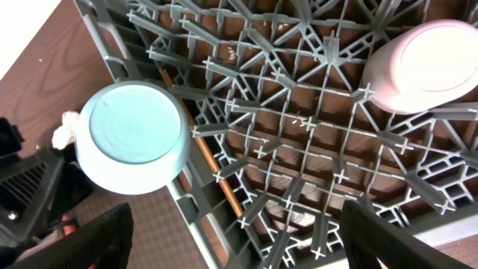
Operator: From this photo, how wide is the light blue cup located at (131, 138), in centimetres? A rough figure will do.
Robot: 11 cm
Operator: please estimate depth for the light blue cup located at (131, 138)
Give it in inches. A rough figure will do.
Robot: 9 in
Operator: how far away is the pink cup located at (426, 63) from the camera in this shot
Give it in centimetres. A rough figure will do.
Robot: 17 cm
